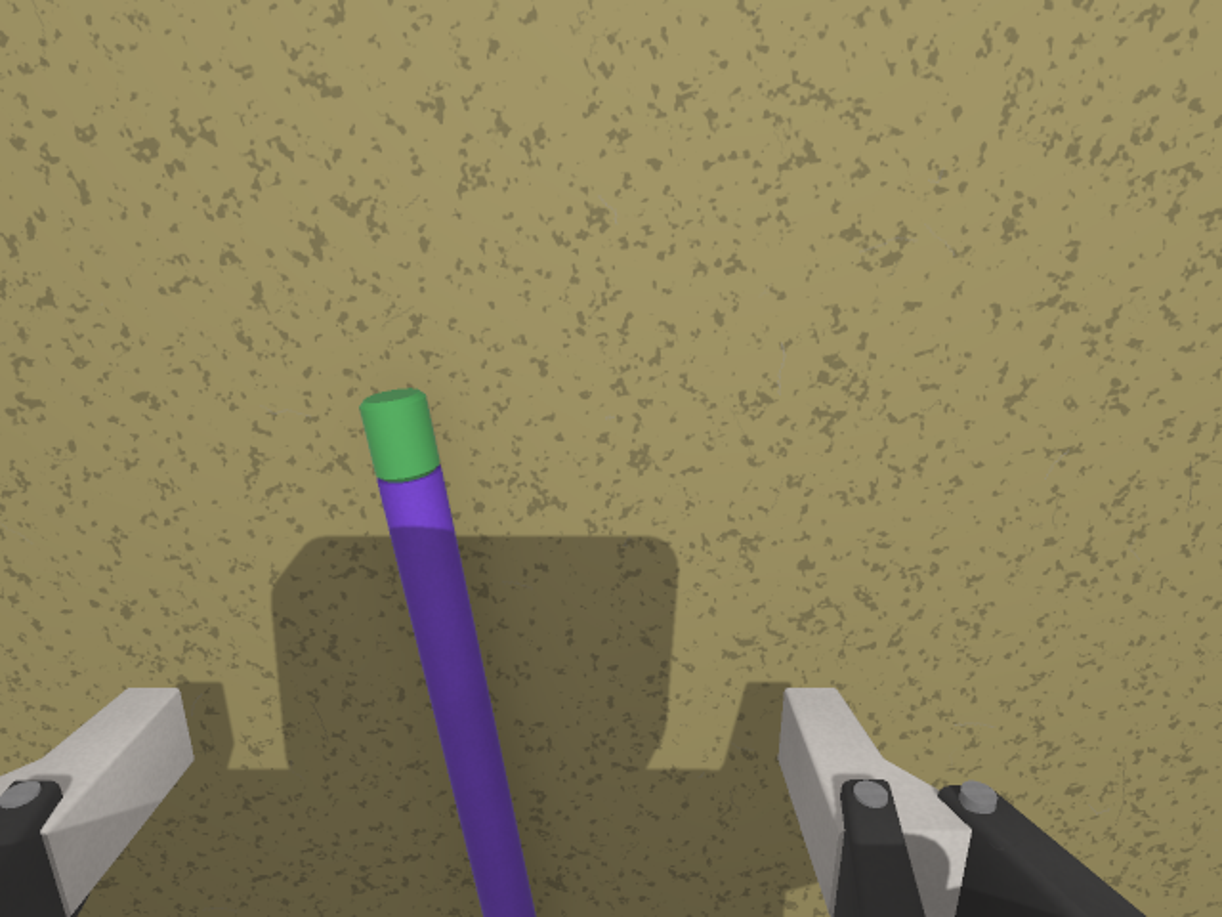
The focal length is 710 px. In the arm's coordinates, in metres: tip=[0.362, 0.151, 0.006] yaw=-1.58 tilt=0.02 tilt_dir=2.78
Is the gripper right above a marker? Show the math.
Marker: pixel (447, 642)
Going straight down, the gripper lands at: (501, 657)
Error right in the picture ≈ -0.008 m
Error up in the picture ≈ 0.011 m
Picture right, in the arm's axes = (cos(yaw), sin(yaw)) = (cos(-1.58), sin(-1.58)) = (-0.009, -1.000)
Picture up, in the arm's axes = (-sin(yaw), cos(yaw)) = (1.000, -0.009)
Move = error right × picture right + error up × picture up = -0.008 × (-0.009, -1.000) + 0.011 × (1.000, -0.009) = (0.011, 0.008) m
Target = tip + move = (0.362, 0.151) + (0.011, 0.008) = (0.373, 0.159) m
Length of the move = √(0.011² + 0.008²) = 0.014 m
Lined up (within 0.02 m)? 0.014 < 0.02, so yes
